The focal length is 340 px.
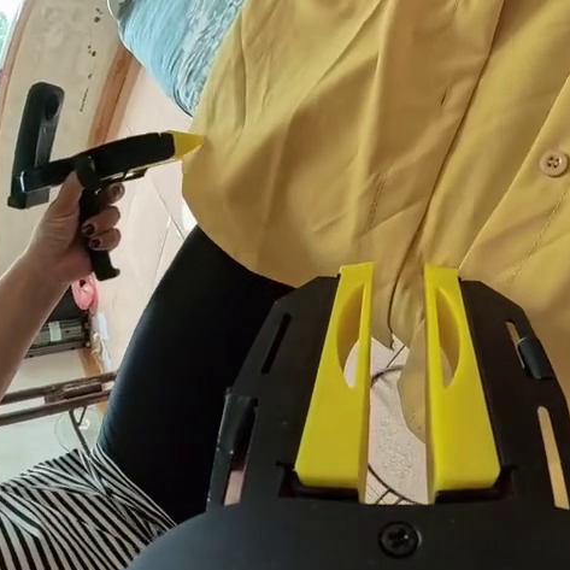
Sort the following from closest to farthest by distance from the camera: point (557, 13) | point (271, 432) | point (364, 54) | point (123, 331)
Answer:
point (271, 432) → point (557, 13) → point (364, 54) → point (123, 331)

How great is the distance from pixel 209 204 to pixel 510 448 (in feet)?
0.997

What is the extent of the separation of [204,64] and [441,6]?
30.3 cm

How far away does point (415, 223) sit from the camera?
18.6cm

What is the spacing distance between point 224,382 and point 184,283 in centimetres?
9.5

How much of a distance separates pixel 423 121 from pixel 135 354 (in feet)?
1.062

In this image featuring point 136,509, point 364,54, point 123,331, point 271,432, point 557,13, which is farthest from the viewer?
point 123,331

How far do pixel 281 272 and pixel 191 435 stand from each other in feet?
0.578

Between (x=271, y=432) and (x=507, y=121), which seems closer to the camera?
(x=271, y=432)

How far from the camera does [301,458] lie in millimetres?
64

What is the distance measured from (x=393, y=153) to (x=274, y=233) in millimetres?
119

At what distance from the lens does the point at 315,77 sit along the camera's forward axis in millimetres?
232

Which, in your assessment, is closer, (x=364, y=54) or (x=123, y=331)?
(x=364, y=54)

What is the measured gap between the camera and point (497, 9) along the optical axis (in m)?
0.134

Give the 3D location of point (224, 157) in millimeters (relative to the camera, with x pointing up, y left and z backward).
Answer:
(114, 60, -304)

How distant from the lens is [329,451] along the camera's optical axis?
64 millimetres

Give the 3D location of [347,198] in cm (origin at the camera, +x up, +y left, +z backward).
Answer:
(5.8, -4.0, -22.0)

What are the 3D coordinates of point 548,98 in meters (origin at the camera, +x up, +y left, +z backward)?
(0.104, -0.132, -0.125)

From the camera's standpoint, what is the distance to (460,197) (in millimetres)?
165

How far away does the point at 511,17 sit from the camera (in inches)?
5.13

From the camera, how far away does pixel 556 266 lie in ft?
0.422

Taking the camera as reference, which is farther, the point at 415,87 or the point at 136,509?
the point at 136,509

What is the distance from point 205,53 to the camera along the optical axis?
37.6 cm
